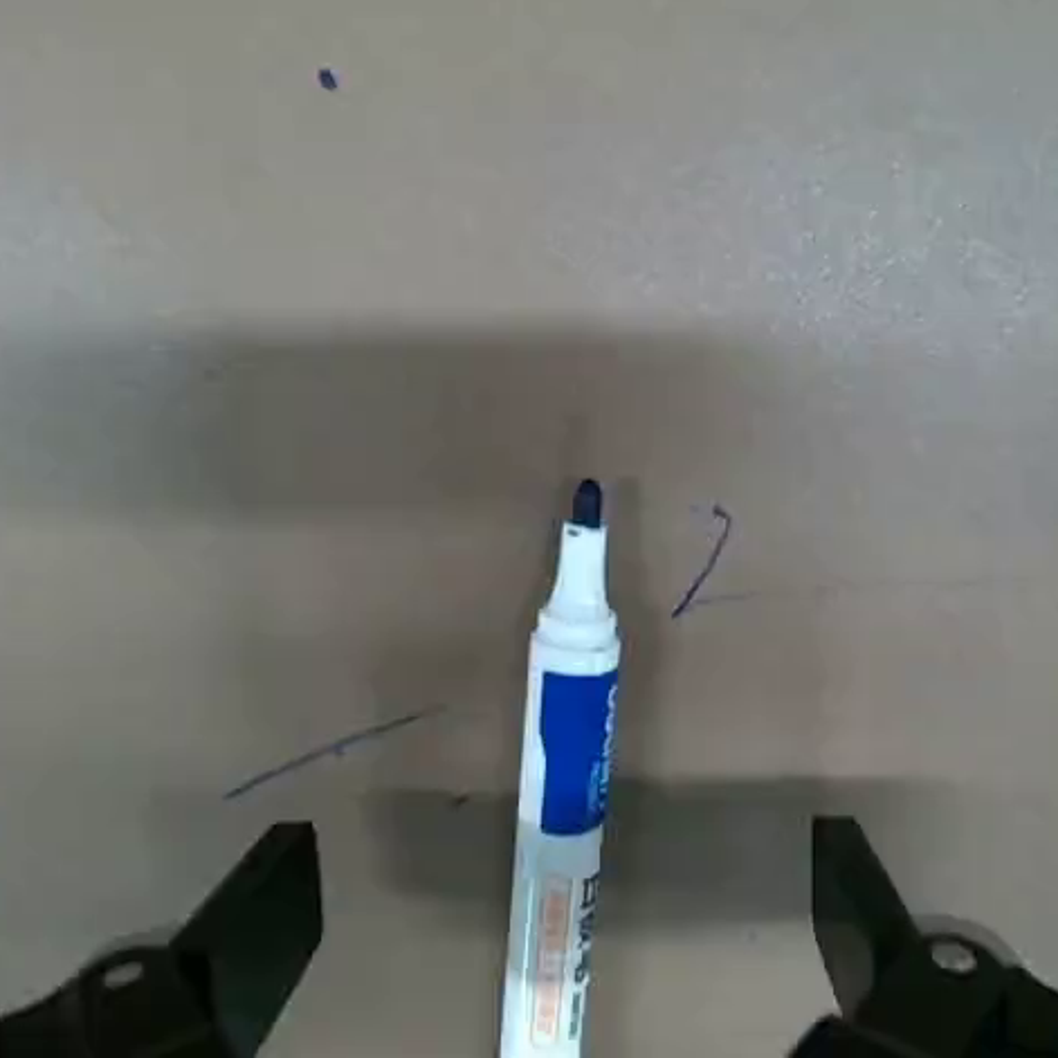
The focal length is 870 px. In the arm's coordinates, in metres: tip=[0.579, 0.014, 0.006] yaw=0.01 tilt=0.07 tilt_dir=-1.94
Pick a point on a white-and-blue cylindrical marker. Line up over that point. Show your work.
White-and-blue cylindrical marker: at (569, 812)
Where the gripper would land: (573, 827)
Error right in the picture: about 0.000 m
Error up in the picture: about 0.009 m
Picture right, in the arm's axes = (cos(yaw), sin(yaw)) = (cos(0.01), sin(0.01)) = (1.000, 0.010)
Picture up, in the arm's axes = (-sin(yaw), cos(yaw)) = (-0.010, 1.000)
Move = error right * picture right + error up * picture up = 0.000 * (1.000, 0.010) + 0.009 * (-0.010, 1.000) = (0.000, 0.009) m
Target = tip + move = (0.579, 0.014) + (0.000, 0.009) = (0.579, 0.023) m
Length of the move = sqrt(0.000^2 + 0.009^2) = 0.009 m
Lined up to begin with (within 0.02 m)? 0.009 < 0.02, so yes
